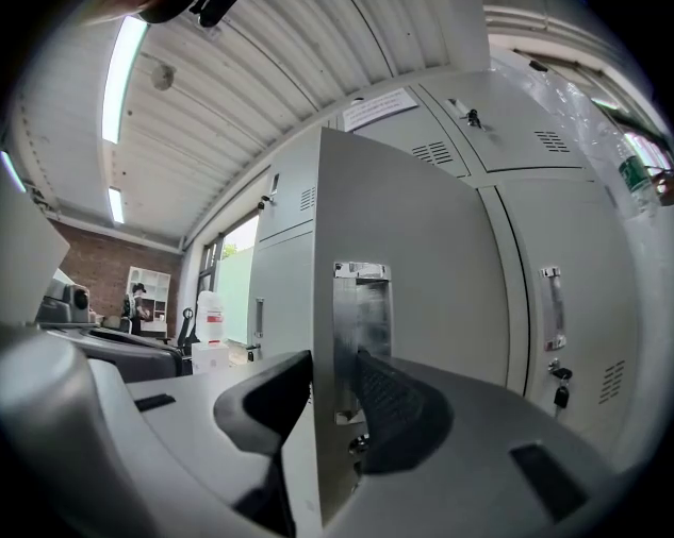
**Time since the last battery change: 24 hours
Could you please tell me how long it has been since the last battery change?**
It has been 24 hours since the last battery change.

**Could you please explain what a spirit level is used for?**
A spirit level is used to check whether a surface is perfectly horizontal or vertical.

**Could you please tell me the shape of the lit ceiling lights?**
Long and narrow

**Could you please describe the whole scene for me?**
A gripper with two dark fingertips is at the handle of an open grey metal cabinet door, with more cabinet doors around it. In the background there is a room with a brick wall, a white shelf unit and a person wearing a cap. Bright strip lights hang below a ribbed white ceiling.

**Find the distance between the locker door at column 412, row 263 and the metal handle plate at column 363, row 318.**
Around 2.3 inches

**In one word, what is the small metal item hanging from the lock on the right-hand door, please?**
Key

